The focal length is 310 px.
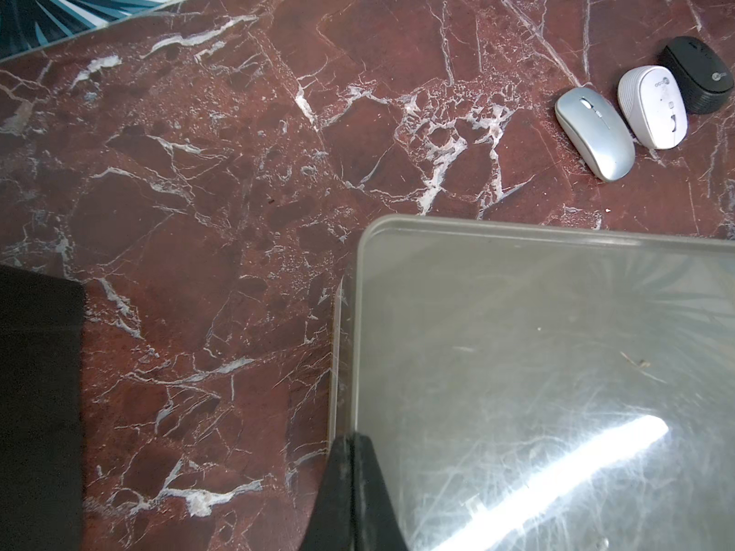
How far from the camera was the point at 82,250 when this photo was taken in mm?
284

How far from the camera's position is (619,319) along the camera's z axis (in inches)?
5.56

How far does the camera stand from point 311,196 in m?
0.325

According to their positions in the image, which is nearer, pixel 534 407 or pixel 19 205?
pixel 534 407

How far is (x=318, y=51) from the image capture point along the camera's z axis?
0.348 metres

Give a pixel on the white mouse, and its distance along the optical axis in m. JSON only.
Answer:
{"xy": [653, 106], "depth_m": 0.373}

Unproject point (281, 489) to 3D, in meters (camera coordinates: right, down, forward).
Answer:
(-0.080, 0.186, 0.283)

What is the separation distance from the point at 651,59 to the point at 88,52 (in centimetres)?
67.2

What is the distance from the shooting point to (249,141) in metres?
0.322

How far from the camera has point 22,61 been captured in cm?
29.9

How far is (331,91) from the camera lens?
34.4cm

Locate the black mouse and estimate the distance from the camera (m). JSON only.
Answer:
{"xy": [698, 74], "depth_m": 0.390}

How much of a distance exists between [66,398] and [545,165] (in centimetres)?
52.5

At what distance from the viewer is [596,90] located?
0.398 metres

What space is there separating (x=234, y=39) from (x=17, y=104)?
8.95 inches

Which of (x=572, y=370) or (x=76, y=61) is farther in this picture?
(x=76, y=61)

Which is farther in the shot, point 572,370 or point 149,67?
point 149,67

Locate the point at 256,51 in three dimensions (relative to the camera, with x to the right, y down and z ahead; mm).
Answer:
(-125, -235, 337)

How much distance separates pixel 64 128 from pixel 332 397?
14.64 inches
